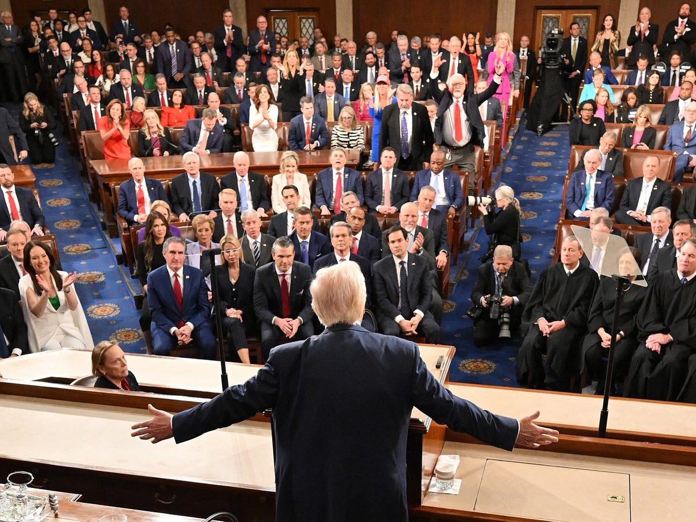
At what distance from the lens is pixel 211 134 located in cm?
817

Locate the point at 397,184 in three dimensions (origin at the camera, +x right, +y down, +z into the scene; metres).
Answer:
(0.43, -0.67, 6.73)

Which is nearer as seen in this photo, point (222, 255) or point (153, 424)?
point (153, 424)

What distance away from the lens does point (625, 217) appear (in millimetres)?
6587

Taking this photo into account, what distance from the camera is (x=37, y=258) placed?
4.87 metres

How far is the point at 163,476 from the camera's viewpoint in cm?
264

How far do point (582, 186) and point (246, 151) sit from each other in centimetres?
354

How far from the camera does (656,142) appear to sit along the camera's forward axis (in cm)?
787

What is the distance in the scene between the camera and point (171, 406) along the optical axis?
9.65ft

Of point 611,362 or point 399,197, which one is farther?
point 399,197

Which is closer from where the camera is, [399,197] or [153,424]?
[153,424]

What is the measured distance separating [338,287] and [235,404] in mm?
471

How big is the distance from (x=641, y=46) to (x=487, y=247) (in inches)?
246

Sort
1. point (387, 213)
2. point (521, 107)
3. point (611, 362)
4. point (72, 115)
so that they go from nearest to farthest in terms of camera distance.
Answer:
point (611, 362) → point (387, 213) → point (72, 115) → point (521, 107)

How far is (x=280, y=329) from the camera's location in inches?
198

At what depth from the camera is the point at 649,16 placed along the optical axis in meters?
11.7

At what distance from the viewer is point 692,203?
6271 millimetres

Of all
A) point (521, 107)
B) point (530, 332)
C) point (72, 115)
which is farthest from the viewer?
point (521, 107)

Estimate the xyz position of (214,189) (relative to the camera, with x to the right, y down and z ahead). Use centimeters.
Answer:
(-119, -63, 677)

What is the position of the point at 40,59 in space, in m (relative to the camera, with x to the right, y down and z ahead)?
(-4.78, -3.13, 11.80)

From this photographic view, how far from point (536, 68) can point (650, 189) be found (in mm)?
6428

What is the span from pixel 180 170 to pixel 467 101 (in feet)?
9.63

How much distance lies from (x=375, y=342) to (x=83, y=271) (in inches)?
205
